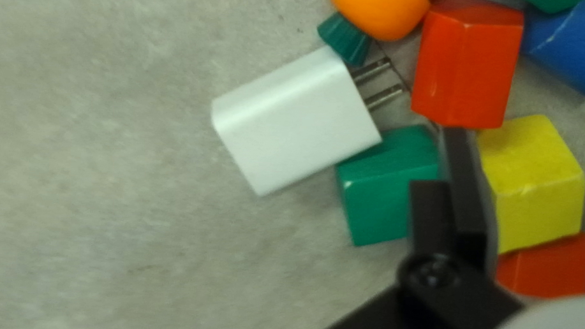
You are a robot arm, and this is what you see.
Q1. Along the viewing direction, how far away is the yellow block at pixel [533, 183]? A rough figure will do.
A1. About 10 inches.

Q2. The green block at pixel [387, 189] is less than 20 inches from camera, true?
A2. Yes.

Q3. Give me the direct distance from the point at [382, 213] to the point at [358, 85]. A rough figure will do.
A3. About 2 inches.

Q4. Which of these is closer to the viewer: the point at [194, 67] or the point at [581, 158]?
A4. The point at [194, 67].

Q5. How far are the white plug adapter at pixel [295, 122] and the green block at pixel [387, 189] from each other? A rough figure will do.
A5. About 2 inches.

